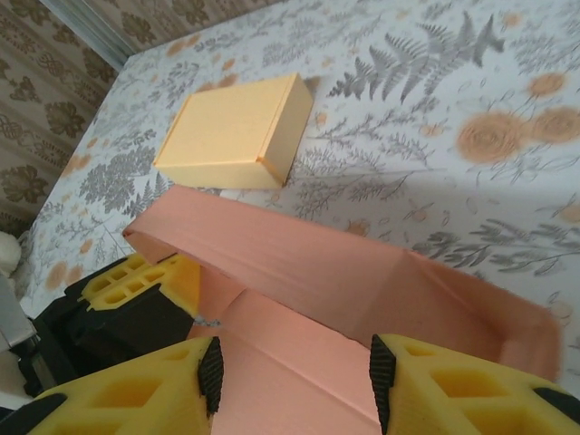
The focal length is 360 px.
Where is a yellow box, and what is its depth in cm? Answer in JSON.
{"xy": [234, 136], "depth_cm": 33.5}
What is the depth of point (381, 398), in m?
0.09
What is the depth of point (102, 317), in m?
0.18
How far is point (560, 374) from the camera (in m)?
0.18
